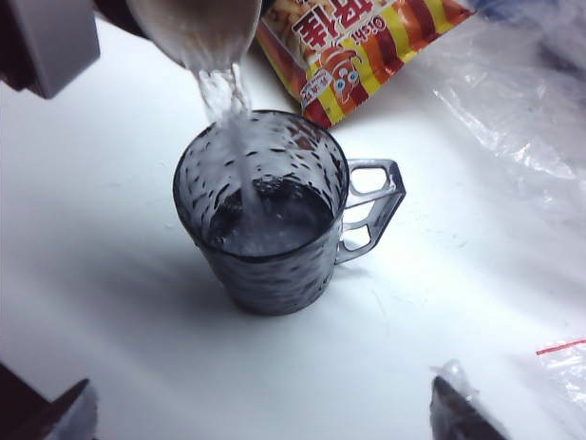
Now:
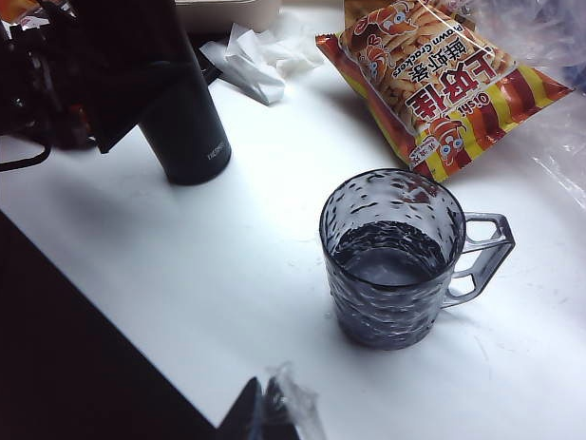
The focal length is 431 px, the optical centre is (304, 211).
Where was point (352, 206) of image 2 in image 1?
[226, 157]
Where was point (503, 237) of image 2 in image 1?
[393, 186]
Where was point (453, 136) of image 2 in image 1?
[347, 68]
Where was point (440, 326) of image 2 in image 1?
[336, 283]
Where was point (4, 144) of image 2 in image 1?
out of view
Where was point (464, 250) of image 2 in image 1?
[348, 205]
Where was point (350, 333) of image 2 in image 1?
[237, 301]
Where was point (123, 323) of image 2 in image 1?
out of view
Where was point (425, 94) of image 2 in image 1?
[313, 18]
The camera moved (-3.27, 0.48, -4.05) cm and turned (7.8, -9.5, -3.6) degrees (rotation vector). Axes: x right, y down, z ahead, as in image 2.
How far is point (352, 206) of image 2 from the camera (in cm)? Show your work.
Same point in image 1: (226, 157)
Lens distortion: small
With the camera's turn undone = (226, 157) rotated by (-7.8, 9.5, 3.6) degrees = (300, 214)
Parallax in x = 300 − 352 = -52 px
Pixels from centre = 300 − 304 = -4 px
Depth = (focal length × move right − pixels from centre × move ahead) / parallax = (431 × (-3.27) − (-4) × (-4.05)) / (-52) = (-1409.37 − 16.2) / (-52) = -1425.57 / (-52) = 27.4 cm
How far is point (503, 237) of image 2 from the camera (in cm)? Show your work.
Same point in image 1: (393, 186)
Lens distortion: small
With the camera's turn undone = (393, 186) rotated by (-7.8, 9.5, 3.6) degrees = (471, 253)
Parallax in x = 471 − 503 = -32 px
Pixels from centre = 471 − 304 = 167 px
Depth = (focal length × move right − pixels from centre × move ahead) / parallax = (431 × (-3.27) − 167 × (-4.05)) / (-32) = (-1409.37 − (-676.35)) / (-32) = -733.02 / (-32) = 22.9 cm
